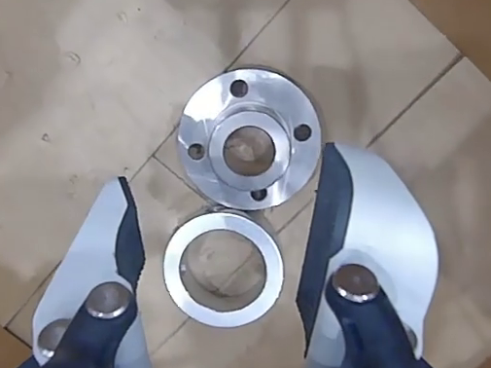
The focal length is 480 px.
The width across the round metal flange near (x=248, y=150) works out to 5.9 centimeters.
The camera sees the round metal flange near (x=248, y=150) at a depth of 19.9 centimeters.
